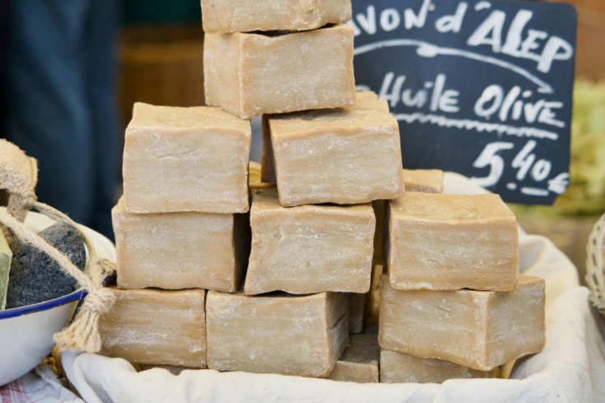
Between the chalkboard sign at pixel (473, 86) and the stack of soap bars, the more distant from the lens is the chalkboard sign.
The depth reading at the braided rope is 77.7 centimeters.
